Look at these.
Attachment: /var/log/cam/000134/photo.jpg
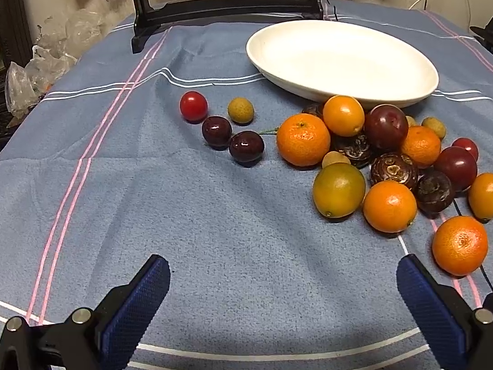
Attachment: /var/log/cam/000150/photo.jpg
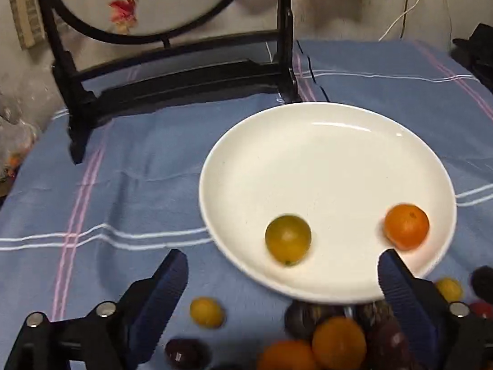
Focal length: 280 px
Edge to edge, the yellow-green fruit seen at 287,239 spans 3.6cm.
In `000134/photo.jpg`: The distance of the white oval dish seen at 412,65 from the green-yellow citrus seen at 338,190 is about 28.3cm.
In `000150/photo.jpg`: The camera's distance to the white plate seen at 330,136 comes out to 33.7cm.
